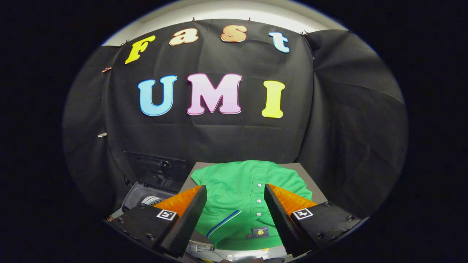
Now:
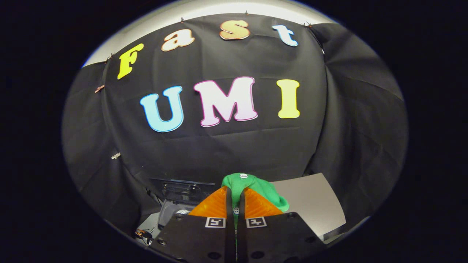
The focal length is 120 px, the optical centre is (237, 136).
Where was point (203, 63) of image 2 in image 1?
[200, 58]
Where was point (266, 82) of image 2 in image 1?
[253, 82]
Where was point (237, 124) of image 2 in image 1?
[221, 116]
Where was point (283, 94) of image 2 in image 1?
[268, 94]
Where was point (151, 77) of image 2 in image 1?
[153, 65]
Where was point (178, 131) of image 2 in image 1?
[165, 116]
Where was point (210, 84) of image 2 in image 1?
[201, 77]
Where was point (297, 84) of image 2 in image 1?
[283, 86]
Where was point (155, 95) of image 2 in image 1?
[153, 81]
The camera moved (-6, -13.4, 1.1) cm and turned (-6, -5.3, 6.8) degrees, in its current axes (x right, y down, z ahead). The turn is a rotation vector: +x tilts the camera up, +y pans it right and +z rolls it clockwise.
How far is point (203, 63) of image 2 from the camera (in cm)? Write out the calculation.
Match in image 1: (200, 58)
Lens distortion: too large to triangulate
Depth ≈ 57.2 cm
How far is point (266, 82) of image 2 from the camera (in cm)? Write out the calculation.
Match in image 1: (253, 82)
Lens distortion: too large to triangulate
Depth ≈ 65.8 cm
